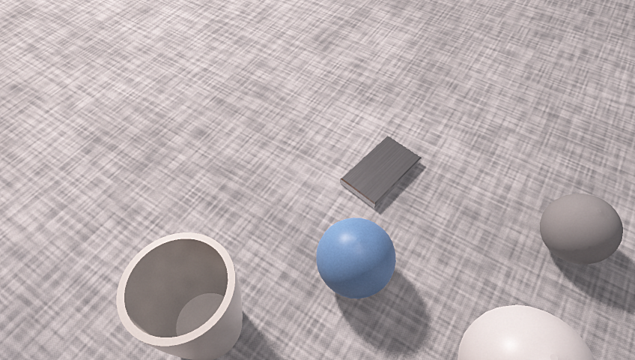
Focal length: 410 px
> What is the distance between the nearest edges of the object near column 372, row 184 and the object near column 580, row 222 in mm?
about 80 mm
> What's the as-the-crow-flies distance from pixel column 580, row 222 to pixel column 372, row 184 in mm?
about 116 mm
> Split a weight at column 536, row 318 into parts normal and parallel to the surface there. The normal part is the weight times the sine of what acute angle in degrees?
about 53 deg
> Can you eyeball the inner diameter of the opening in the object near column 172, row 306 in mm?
about 43 mm
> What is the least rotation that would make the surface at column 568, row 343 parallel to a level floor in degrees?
about 23 deg
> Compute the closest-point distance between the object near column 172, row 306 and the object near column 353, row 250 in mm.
about 42 mm
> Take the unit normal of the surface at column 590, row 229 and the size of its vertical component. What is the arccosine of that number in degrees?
about 35 deg
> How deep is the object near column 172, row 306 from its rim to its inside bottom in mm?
about 56 mm
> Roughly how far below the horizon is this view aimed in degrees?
about 56 deg
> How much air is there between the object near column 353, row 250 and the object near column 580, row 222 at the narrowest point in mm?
about 88 mm
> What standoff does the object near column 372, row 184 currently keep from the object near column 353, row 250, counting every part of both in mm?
about 27 mm
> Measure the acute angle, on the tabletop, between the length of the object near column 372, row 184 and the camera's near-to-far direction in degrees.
about 43 deg
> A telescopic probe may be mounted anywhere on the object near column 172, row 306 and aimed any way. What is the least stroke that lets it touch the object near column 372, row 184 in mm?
about 98 mm
